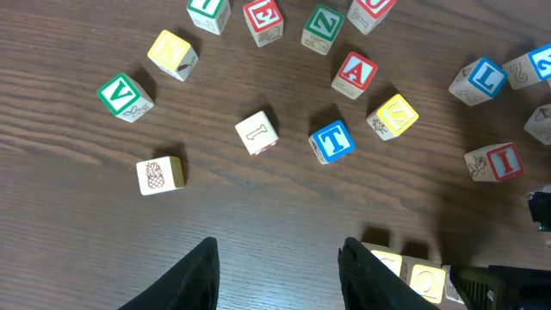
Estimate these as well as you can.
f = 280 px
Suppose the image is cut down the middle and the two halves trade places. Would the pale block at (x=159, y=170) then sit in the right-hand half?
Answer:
yes
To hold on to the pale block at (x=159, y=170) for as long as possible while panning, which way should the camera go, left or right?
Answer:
left
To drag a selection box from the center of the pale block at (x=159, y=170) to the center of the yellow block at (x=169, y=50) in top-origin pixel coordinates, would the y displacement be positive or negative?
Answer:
negative
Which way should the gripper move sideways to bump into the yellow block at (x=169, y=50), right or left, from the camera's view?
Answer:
left
